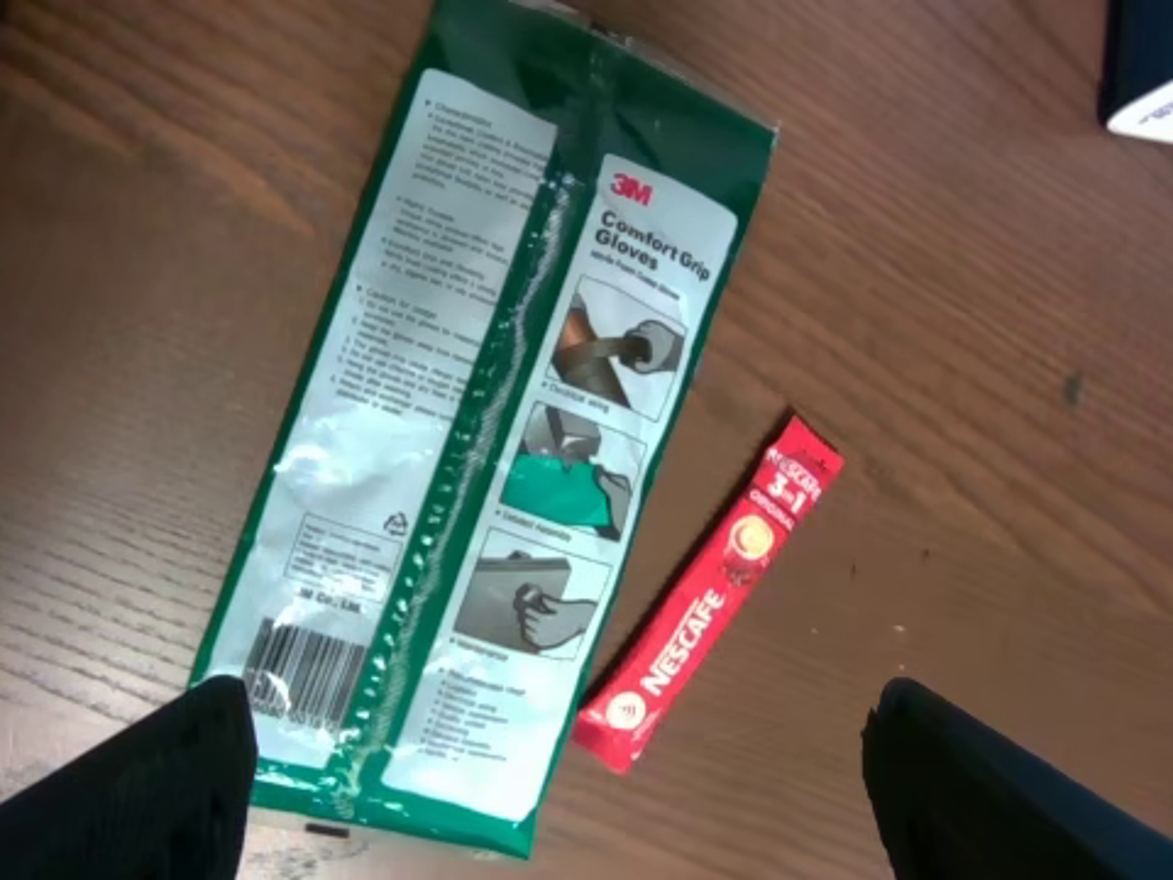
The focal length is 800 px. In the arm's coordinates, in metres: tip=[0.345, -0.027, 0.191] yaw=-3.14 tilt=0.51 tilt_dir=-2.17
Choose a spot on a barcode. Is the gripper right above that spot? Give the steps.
Barcode: at (306, 663)
Where the gripper would land: (386, 515)
Gap right in the picture: about -0.027 m
Gap up in the picture: about -0.050 m
Picture right, in the arm's axes = (cos(yaw), sin(yaw)) = (cos(-3.14), sin(-3.14)) = (-1.000, -0.002)
Picture up, in the arm's axes = (-sin(yaw), cos(yaw)) = (0.002, -1.000)
Move = gap right * picture right + gap up * picture up = -0.027 * (-1.000, -0.002) + (-0.050) * (0.002, -1.000) = (0.027, 0.050) m
New position = tip + move = (0.345, -0.027) + (0.027, 0.050) = (0.372, 0.023) m
Length of the move = sqrt(0.027^2 + 0.050^2) = 0.057 m
Lined up (within 0.02 m)? 0.057 >= 0.02, so no
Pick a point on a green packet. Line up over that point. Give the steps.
Green packet: at (565, 182)
Where the gripper would land: (386, 515)
Gap right in the picture: about 0.061 m
Gap up in the picture: about 0.117 m
Picture right, in the arm's axes = (cos(yaw), sin(yaw)) = (cos(-3.14), sin(-3.14)) = (-1.000, -0.002)
Picture up, in the arm's axes = (-sin(yaw), cos(yaw)) = (0.002, -1.000)
Move = gap right * picture right + gap up * picture up = 0.061 * (-1.000, -0.002) + 0.117 * (0.002, -1.000) = (-0.061, -0.117) m
New position = tip + move = (0.345, -0.027) + (-0.061, -0.117) = (0.284, -0.144) m
Length of the move = sqrt((-0.061)^2 + (-0.117)^2) = 0.132 m
Lined up before moving (within 0.02 m)? 0.132 >= 0.02, so no
